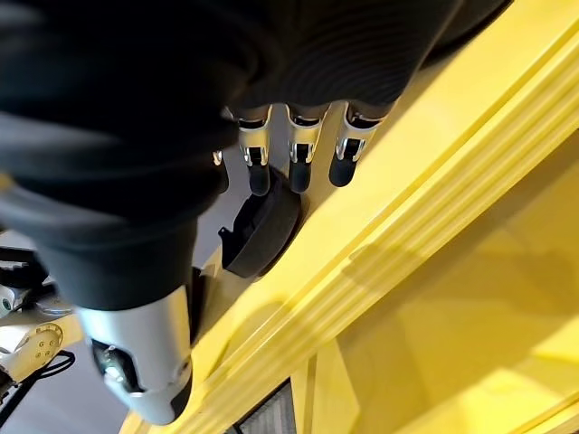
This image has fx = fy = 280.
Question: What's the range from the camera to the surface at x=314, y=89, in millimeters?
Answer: 75 mm.

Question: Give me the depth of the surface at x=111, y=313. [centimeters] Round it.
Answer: 8 cm.

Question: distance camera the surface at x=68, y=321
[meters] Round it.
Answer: 0.39 m.

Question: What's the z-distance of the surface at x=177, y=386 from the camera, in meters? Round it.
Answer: 0.11 m.

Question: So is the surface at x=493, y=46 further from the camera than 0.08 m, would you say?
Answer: Yes.

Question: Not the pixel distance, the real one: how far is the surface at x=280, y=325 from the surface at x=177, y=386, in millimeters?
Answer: 127 mm.

